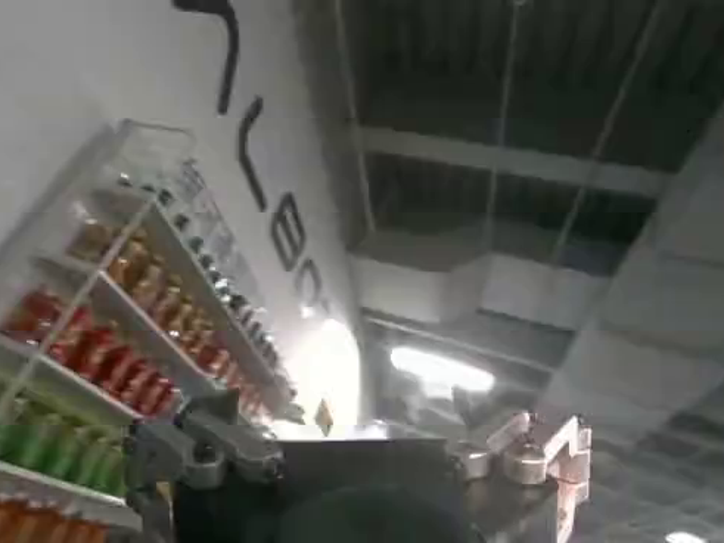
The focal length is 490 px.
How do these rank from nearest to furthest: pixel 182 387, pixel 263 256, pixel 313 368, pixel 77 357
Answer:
pixel 77 357
pixel 182 387
pixel 263 256
pixel 313 368

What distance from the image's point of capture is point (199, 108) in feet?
7.75

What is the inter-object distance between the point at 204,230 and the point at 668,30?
3.35m

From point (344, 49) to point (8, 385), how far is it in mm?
3068

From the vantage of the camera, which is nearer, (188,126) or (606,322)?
(188,126)

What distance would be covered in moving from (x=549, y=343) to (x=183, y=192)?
19.750 feet

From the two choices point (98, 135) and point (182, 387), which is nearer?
point (98, 135)

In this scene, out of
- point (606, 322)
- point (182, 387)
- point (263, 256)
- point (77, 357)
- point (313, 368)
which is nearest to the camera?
point (77, 357)

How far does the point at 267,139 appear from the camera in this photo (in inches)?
124.26

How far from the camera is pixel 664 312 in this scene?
13.245ft

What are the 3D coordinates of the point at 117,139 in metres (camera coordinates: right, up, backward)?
(-0.912, 0.490, -1.756)

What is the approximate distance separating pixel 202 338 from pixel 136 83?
1.19 metres

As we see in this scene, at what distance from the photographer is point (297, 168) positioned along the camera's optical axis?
375.4 centimetres

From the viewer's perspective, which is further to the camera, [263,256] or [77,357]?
[263,256]

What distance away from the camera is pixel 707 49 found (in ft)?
11.44

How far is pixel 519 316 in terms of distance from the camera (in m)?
6.68

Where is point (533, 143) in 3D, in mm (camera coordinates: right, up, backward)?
(1325, 993, -3924)

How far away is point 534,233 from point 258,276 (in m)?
3.40

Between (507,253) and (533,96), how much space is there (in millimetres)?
1877

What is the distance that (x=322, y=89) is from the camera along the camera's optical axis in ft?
12.52

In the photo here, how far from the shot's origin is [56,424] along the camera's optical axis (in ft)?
5.04

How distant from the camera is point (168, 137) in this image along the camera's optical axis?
6.989ft

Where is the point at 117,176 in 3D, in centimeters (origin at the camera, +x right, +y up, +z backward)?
(-94.0, 36.5, -181.0)
